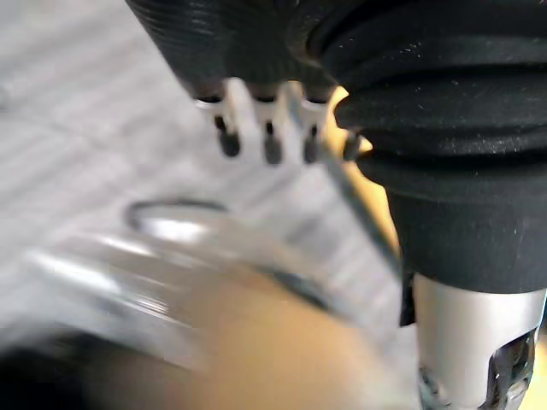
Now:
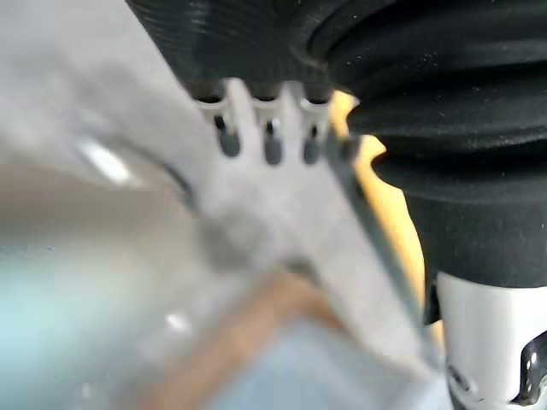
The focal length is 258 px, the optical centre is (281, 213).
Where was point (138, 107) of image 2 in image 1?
[166, 198]
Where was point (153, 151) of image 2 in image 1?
[178, 239]
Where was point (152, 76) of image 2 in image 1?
[181, 168]
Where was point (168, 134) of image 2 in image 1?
[194, 221]
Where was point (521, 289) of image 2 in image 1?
on the gripper
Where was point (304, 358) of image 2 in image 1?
out of view
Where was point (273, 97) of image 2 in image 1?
on the gripper
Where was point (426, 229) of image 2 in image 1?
on the gripper
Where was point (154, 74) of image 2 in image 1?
[183, 166]
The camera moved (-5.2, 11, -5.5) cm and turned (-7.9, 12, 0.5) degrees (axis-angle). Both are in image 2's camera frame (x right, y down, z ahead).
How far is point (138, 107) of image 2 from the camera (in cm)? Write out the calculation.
In image 1: (166, 198)
Lens distortion: small
Corrected for the turn = (166, 198) rotated by (7.9, -12, -0.5) degrees = (90, 159)
Parallax in y = 159 − 107 = 52 px
Pixels from centre = 159 − 213 = -54 px
Depth = (focal length × move down − pixels from centre × move ahead) / parallax = (258 × 11 − (-54) × (-5.5)) / 52 = (2838 − 297) / 52 = 2541 / 52 = 48.9 cm
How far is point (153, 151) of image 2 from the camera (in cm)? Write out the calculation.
In image 1: (178, 239)
Lens distortion: small
Corrected for the turn = (178, 239) rotated by (7.9, -12, -0.5) degrees = (109, 205)
Parallax in y = 205 − 151 = 54 px
Pixels from centre = 205 − 213 = -8 px
Depth = (focal length × move down − pixels from centre × move ahead) / parallax = (258 × 11 − (-8) × (-5.5)) / 54 = (2838 − 44) / 54 = 2794 / 54 = 51.7 cm
